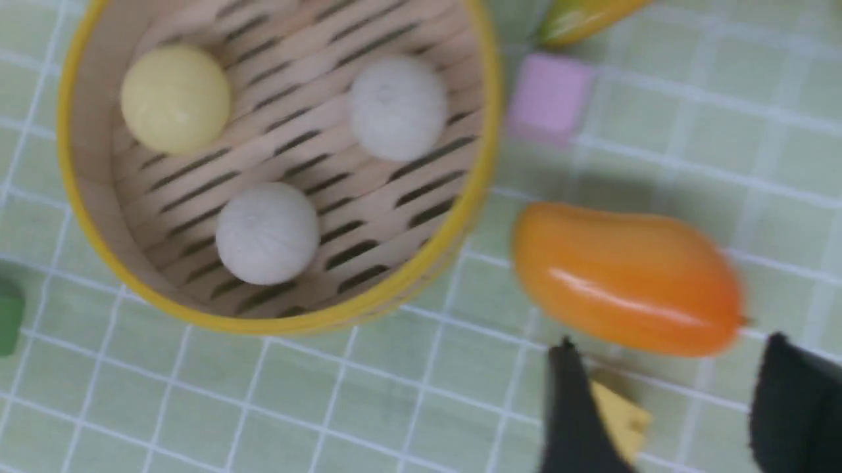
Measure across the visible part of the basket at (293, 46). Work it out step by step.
Actual size ~ 22.7 cm
Opposite edges: (61, 167), (493, 167)
Apparent size = 493 - 61 = 432 px
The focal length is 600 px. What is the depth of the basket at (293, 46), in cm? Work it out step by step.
Distance = focal length * actual size / apparent size = 600 * 22.7 / 432 = 31.5 cm
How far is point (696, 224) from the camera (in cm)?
34.4
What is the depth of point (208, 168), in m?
0.341
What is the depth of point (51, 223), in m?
0.396
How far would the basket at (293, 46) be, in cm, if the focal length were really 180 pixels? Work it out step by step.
Distance = focal length * actual size / apparent size = 180 * 22.7 / 432 = 9.5 cm
